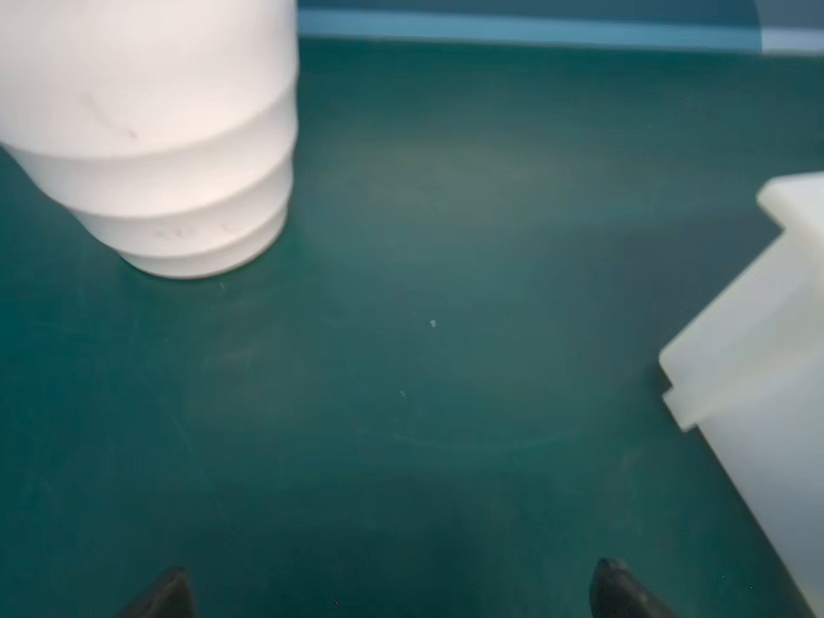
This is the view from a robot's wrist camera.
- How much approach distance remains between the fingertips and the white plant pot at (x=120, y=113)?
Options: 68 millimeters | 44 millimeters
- 68 millimeters
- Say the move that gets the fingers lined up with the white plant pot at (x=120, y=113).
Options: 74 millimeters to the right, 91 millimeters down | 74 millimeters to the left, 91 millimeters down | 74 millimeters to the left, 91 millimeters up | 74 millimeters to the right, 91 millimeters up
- 74 millimeters to the left, 91 millimeters up
